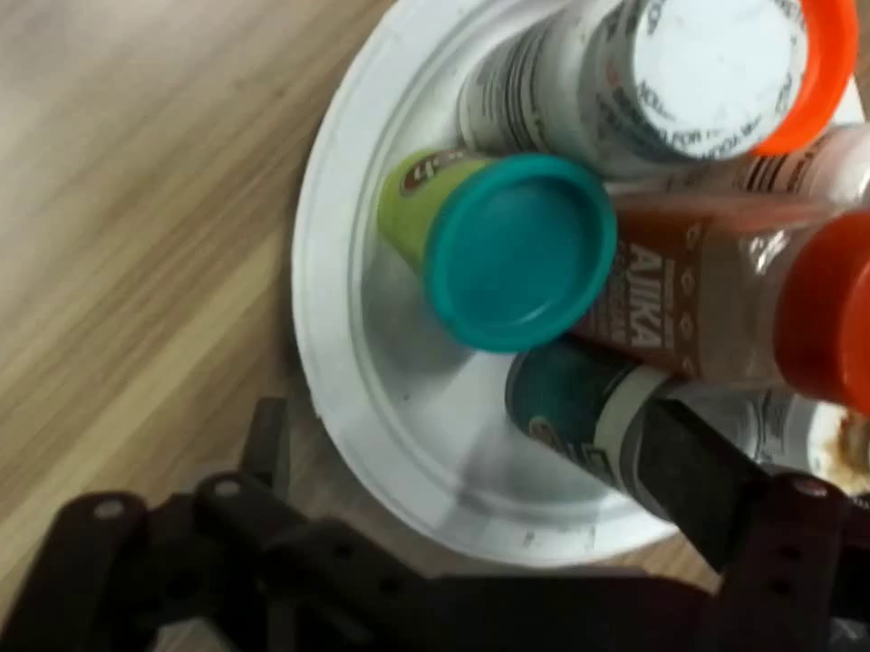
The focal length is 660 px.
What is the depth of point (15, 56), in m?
0.17
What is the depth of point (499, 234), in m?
0.16
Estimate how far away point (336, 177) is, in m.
0.18
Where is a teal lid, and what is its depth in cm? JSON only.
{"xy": [522, 254], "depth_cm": 16.4}
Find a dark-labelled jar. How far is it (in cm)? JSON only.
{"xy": [575, 404], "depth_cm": 20.5}
